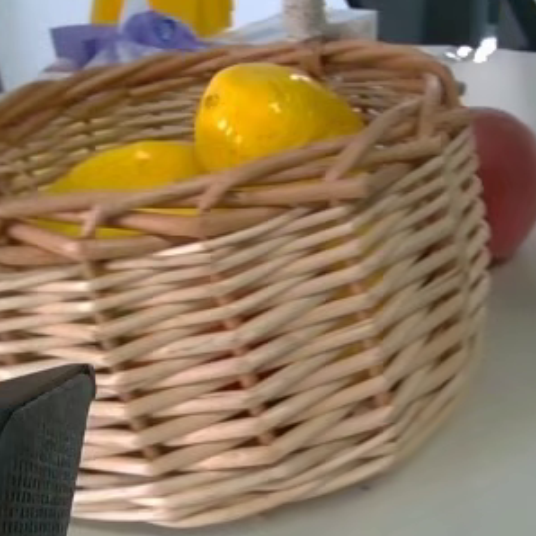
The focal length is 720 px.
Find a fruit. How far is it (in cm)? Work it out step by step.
Pixel: (261, 110)
Opposite edges: (195, 126), (328, 89)
Span in pixels = √((328 - 195)² + (126 - 89)²) = 138 px
True span ≈ 5.1 cm
Depth = focal length · true span / span in pixels = 720 · 5.1 / 138 = 26.6 cm
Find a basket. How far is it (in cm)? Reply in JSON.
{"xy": [277, 337], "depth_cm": 18.6}
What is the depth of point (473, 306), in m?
0.239
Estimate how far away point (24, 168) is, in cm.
28.8
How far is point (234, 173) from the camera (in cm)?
16.7
